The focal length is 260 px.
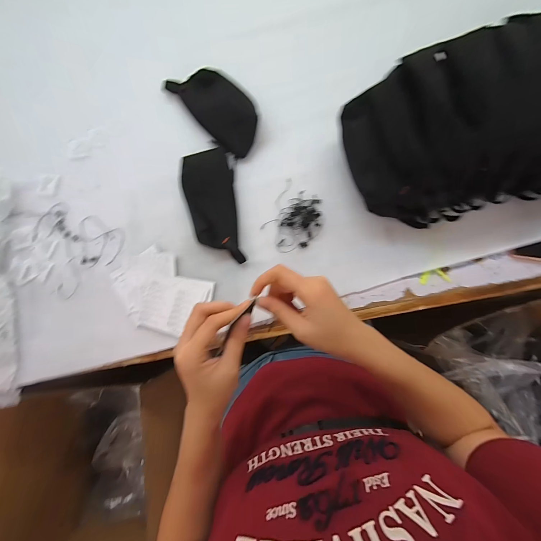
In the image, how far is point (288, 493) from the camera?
0.233 metres

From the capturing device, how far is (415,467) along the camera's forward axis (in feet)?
0.740

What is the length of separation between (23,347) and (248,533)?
529 millimetres

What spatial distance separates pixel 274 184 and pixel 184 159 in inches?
6.73

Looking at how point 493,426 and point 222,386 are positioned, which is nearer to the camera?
point 222,386

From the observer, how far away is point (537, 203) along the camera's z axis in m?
0.417

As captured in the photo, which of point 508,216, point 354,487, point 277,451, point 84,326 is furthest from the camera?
point 84,326

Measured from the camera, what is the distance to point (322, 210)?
0.471 metres

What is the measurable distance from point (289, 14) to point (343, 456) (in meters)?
1.006

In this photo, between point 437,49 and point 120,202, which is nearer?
point 437,49

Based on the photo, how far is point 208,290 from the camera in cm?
45.9

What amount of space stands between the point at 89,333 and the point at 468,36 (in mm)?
754

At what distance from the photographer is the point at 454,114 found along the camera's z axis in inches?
12.58

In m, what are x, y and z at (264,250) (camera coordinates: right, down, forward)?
(-0.011, -0.036, 0.459)

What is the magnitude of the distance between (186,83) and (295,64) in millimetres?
422

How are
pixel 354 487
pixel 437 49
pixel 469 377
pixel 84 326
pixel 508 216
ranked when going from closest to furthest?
pixel 354 487, pixel 437 49, pixel 508 216, pixel 84 326, pixel 469 377

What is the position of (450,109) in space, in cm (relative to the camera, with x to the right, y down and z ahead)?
(22.6, -20.2, 32.1)

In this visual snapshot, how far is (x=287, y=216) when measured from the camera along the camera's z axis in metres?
0.462

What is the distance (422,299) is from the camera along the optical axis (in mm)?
430

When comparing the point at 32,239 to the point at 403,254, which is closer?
the point at 403,254

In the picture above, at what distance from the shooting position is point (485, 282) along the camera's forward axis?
436 mm

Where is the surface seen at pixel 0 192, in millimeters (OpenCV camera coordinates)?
(-535, -156, 506)

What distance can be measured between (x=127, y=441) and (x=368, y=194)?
108.7cm
